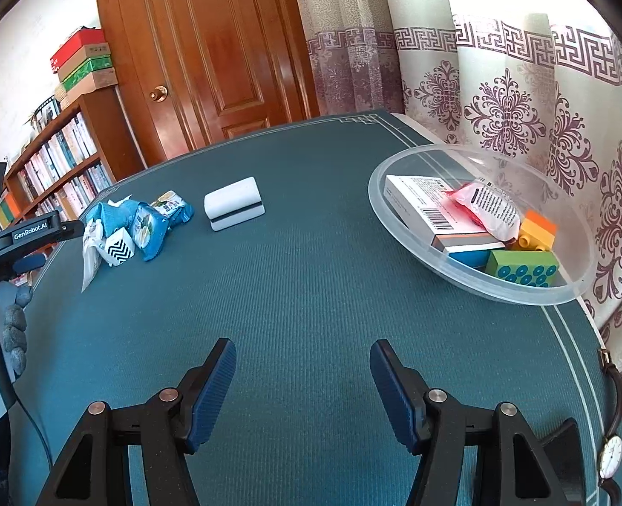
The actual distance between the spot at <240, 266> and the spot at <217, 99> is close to 95.7 cm.
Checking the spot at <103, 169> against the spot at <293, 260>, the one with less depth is the spot at <293, 260>.
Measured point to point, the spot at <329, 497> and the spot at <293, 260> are 17.2 cm apart.
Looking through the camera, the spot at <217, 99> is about 87.0 cm away.
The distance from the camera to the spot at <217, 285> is 20.9 cm.
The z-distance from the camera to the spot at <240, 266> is 22.1 cm.
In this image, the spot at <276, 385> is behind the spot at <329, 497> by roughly 5.4 cm.
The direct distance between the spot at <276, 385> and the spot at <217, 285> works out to 10.4 cm.
